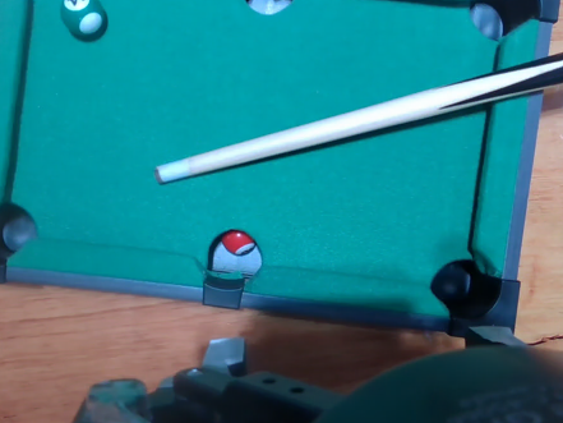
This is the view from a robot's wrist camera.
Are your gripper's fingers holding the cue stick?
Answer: No, they aren't.
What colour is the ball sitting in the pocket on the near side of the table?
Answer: Red and white
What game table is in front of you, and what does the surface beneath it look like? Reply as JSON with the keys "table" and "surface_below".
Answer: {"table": "miniature pool table", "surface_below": "brown wood"}
Give the 3D distance separating pixel (365, 1) and pixel (538, 306).
Answer: roughly 0.25 metres
Compute the depth of pixel (368, 9) in camera coordinates.
Answer: roughly 0.37 metres
Kindly provide the distance between the pale wooden cue stick @ (346, 127) and the green numbered pool ball @ (84, 13).
Answer: roughly 0.17 metres
